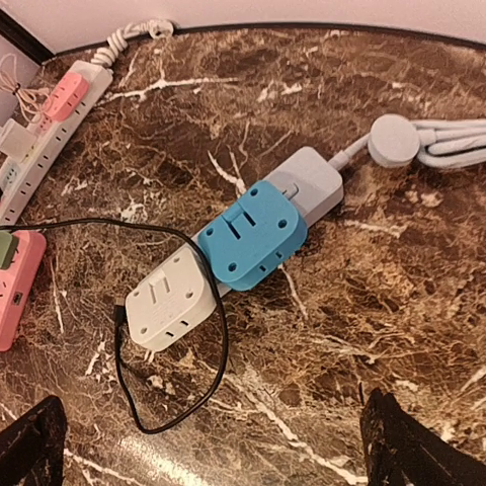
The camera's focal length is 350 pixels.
Imagine a barrier running down the left edge of the frame. Which would be nearer to it sideways, the blue plug near x=245, y=243 or the white power strip near x=171, y=301? Answer: the white power strip
To line the socket strip near x=20, y=179 up vertically with the white power strip near x=171, y=301 in the picture, must the socket strip near x=20, y=179 slide to the right? Answer: yes
After applying np.flipud to the image, which would appear higher, the white power strip near x=171, y=301 or the socket strip near x=20, y=179? Answer: the white power strip
If a depth image from this camera shows near things brighter, would the socket strip near x=20, y=179 appear darker than the blue plug near x=245, y=243? Answer: yes
On which side should I place a label so it stays clear of the socket strip near x=20, y=179, left or right? Answer: right
By the rule that equal-sized things look smaller with distance, which of two equal-sized objects at these positions would seem largest, the socket strip near x=20, y=179 or the blue plug near x=245, y=243? Answer: the blue plug
